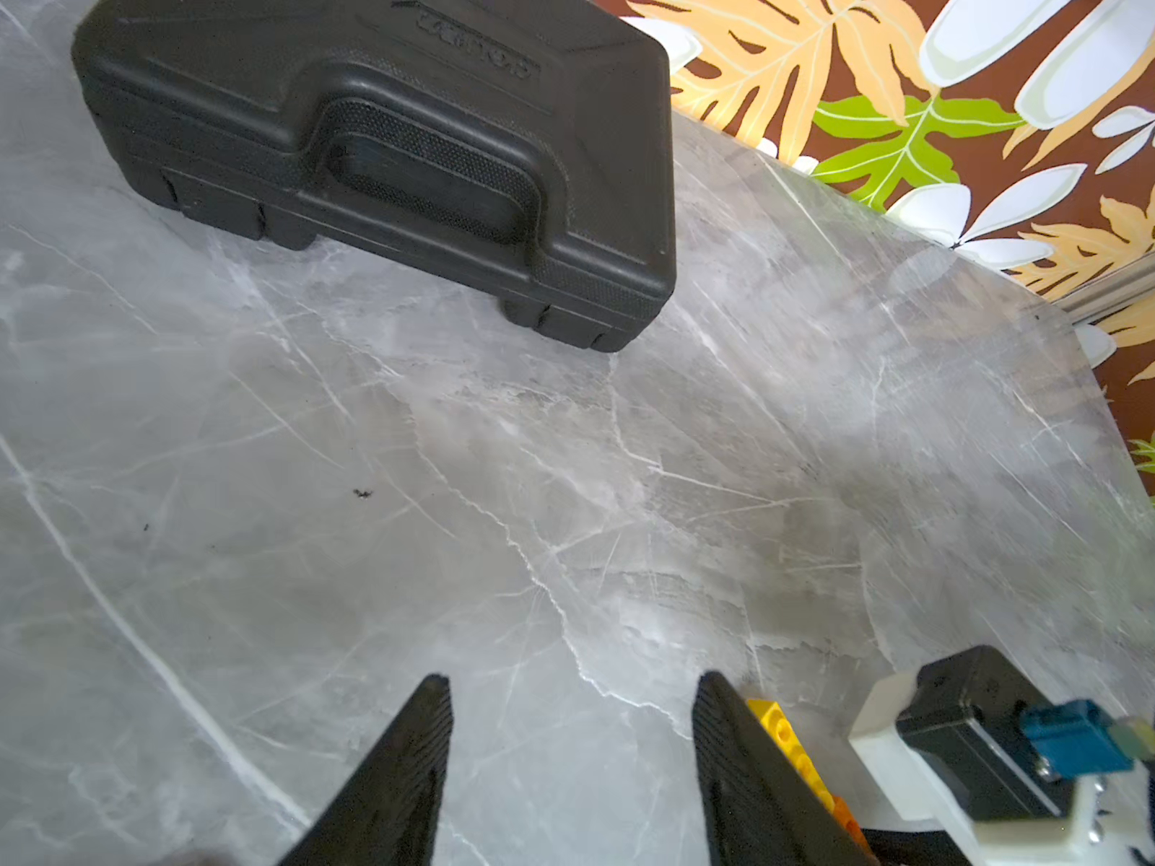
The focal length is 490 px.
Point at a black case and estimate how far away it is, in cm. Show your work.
Position in the image: (447, 133)
Opposite edges: (125, 175), (671, 175)
Span in pixels = 671 - 125 = 546 px
True span ≈ 23.4 cm
Distance from the camera = focal length · true span / span in pixels = 490 · 23.4 / 546 = 21.0 cm
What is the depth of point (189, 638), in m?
0.162
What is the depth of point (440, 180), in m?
0.215
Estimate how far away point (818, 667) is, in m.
0.262
